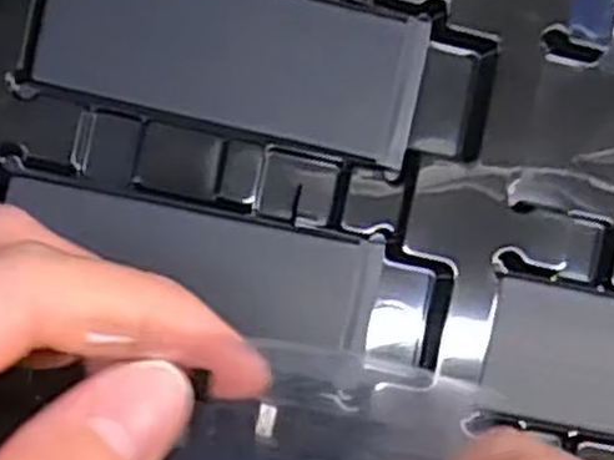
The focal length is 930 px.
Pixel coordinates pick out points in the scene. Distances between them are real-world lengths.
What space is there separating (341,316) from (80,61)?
9.1 centimetres

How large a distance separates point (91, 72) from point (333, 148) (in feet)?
0.209

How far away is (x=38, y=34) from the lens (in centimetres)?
22.6

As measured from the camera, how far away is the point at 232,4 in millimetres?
239

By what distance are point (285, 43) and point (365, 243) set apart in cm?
5.5

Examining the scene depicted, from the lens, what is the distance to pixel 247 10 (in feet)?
0.788

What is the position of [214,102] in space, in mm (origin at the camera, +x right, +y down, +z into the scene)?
(-24, -32, 238)

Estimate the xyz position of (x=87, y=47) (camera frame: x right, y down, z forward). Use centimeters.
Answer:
(-5.4, -4.5, 23.0)

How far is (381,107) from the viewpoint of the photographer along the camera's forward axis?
24.4cm

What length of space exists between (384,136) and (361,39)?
2.5 cm

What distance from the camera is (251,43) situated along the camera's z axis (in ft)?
0.788

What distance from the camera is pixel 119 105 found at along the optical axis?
23.3 centimetres

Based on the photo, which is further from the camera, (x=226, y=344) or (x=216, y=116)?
(x=216, y=116)

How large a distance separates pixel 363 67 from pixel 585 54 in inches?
2.36

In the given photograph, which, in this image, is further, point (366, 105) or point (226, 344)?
point (366, 105)

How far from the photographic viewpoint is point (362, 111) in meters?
0.243

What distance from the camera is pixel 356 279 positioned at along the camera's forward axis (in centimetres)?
24.1

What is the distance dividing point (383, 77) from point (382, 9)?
0.056 feet

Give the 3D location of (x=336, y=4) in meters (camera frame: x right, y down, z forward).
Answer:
(0.007, -0.057, 0.243)

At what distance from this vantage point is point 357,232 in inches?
9.55

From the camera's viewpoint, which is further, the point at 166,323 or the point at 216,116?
the point at 216,116
